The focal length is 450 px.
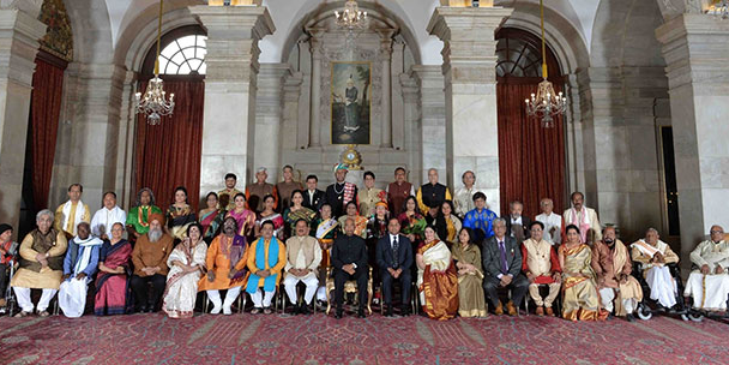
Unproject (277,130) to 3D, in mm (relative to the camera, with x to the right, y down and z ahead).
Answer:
(-2007, -1204, 10324)

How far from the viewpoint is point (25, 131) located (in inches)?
254

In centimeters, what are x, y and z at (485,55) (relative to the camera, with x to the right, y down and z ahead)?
(171, -179, 636)

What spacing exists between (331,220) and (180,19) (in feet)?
23.5

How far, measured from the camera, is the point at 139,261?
5.35m

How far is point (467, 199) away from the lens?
615cm

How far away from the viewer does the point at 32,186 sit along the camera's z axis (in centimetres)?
818

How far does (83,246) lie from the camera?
5.33 meters

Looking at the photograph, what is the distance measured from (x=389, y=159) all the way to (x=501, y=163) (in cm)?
255

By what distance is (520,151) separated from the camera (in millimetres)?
10160

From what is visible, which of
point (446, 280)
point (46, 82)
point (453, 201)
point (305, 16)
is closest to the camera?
point (446, 280)

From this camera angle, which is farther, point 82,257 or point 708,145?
point 708,145

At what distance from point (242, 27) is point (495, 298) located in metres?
4.97

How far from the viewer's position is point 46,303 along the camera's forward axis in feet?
16.5

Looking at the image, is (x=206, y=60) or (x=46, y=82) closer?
(x=206, y=60)

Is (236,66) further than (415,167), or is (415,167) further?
(415,167)

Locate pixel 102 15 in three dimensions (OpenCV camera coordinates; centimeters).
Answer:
(-548, -350, 928)

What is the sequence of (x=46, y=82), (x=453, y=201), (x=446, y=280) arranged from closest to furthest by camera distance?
(x=446, y=280) < (x=453, y=201) < (x=46, y=82)

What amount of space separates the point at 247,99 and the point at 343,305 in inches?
123

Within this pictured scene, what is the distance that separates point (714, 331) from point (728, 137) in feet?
10.7

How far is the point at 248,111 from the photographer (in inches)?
250

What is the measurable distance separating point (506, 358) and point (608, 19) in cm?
854

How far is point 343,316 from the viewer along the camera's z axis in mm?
5006
